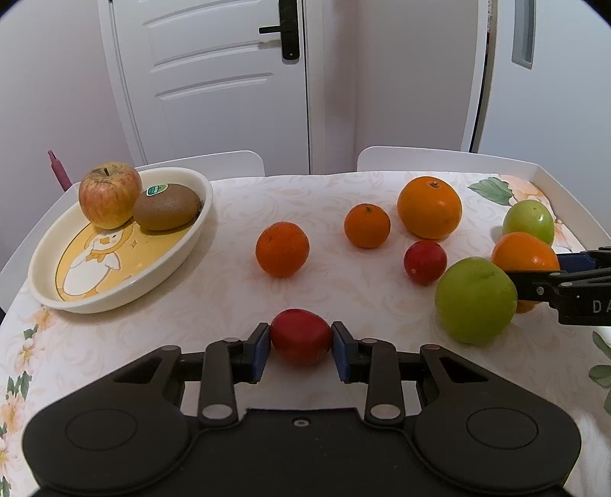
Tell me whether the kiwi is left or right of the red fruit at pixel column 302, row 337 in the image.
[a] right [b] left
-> [b]
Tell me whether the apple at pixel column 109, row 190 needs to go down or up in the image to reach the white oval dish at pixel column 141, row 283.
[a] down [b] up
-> [a]
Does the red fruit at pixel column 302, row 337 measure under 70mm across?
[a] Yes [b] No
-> [a]
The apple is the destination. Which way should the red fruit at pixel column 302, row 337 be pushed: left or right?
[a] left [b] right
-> [a]
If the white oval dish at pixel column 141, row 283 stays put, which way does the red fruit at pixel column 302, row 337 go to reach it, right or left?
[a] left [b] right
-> [a]
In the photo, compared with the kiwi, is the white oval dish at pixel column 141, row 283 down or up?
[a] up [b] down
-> [b]
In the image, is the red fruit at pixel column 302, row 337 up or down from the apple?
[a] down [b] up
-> [a]
